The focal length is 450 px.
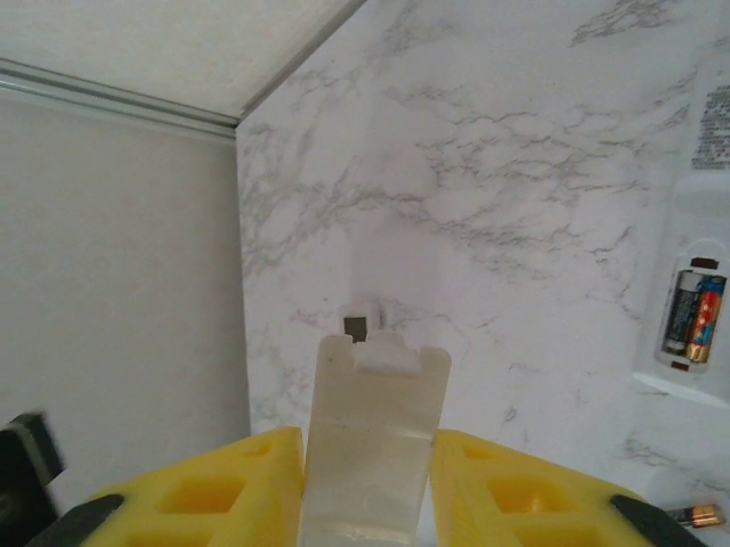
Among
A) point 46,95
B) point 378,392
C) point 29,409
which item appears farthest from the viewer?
point 46,95

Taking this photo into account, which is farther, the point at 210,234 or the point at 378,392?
the point at 210,234

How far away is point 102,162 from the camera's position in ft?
2.177

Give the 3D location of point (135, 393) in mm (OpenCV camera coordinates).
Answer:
(-333, 169, 646)

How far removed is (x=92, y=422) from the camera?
1.992 feet

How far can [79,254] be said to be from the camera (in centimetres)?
62.7

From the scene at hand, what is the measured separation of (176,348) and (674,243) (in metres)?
0.657

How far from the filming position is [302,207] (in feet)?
1.899

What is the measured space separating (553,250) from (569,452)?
0.140m

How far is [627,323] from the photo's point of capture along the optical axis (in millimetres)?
278

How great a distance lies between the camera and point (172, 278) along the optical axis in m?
0.705

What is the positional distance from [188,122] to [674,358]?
0.738 metres

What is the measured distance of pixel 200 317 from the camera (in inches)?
28.48

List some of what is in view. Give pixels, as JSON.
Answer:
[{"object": "clear cover", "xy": [374, 393]}]

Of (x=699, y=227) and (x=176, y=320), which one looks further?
(x=176, y=320)

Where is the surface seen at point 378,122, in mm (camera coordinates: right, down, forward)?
(14, -161, 465)

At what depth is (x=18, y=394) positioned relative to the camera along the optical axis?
56.0 cm

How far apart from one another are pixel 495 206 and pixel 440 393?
0.292 meters
